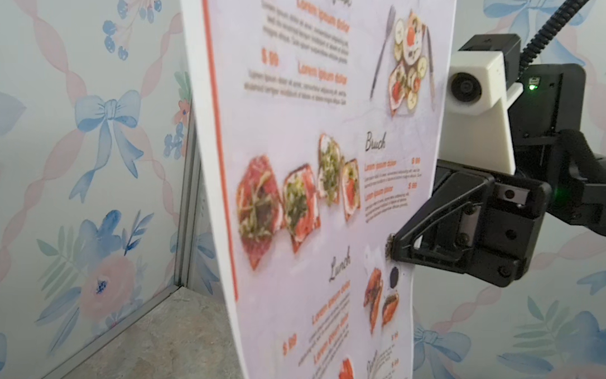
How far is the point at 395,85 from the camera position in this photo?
7.30 inches

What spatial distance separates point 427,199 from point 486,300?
59.3cm

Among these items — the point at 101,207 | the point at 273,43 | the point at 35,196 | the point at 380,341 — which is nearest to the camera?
the point at 273,43

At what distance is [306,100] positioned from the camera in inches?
4.69

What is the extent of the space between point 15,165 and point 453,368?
2.787ft

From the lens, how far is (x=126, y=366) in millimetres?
605

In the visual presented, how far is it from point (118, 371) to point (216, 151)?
658 mm

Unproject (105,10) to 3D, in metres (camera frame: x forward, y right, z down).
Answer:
(0.535, -0.294, -0.247)

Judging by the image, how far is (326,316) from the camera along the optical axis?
15.3 cm

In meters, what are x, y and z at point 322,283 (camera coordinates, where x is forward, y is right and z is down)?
(0.147, 0.007, 0.035)

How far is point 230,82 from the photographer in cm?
8.6

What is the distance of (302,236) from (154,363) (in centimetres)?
63.1

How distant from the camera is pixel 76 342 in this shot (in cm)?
62.0

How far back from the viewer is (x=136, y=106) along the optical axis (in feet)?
2.110

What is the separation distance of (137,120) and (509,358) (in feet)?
2.693

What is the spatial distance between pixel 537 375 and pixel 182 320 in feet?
2.295

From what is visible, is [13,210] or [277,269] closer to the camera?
[277,269]

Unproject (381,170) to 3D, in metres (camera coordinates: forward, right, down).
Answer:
(0.190, 0.037, -0.008)

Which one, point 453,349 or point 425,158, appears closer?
point 425,158

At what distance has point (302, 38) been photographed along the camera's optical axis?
11.2 cm

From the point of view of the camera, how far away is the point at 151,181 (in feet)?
2.382

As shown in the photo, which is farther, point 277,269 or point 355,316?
point 355,316

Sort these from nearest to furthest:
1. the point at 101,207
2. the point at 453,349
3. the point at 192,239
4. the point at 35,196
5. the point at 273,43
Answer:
1. the point at 273,43
2. the point at 35,196
3. the point at 101,207
4. the point at 453,349
5. the point at 192,239
